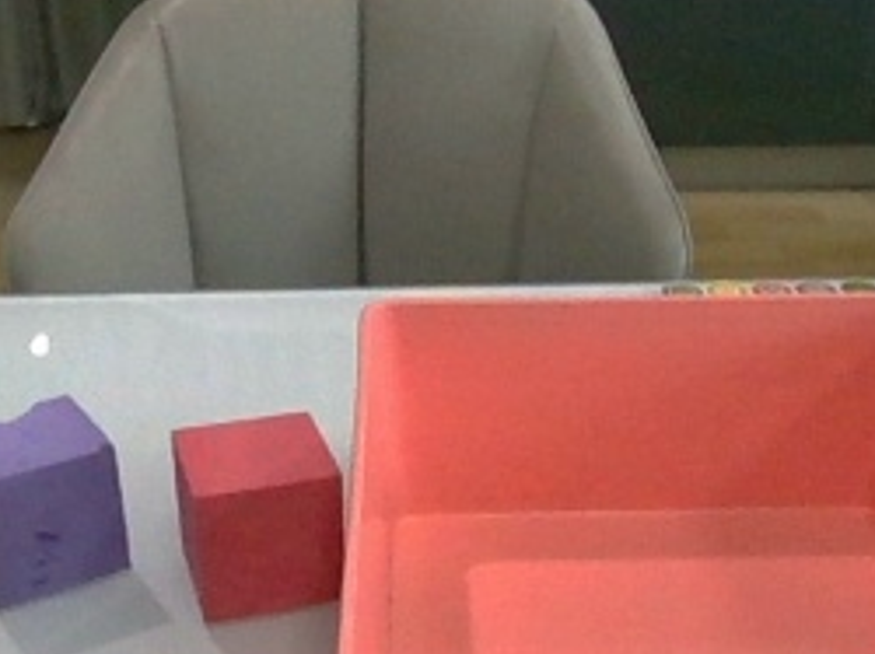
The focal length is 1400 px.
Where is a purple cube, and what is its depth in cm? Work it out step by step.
Pixel: (40, 508)
Endpoints: (18, 422), (59, 588)
Apparent span = √((59 − 18)² + (588 − 422)²) = 171 px
Real span ≈ 7.1 cm
Depth = focal length × real span / apparent span = 1400 × 7.1 / 171 = 58.1 cm
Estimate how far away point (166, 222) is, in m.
1.014
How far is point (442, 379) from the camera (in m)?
0.599
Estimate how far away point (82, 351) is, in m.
0.813
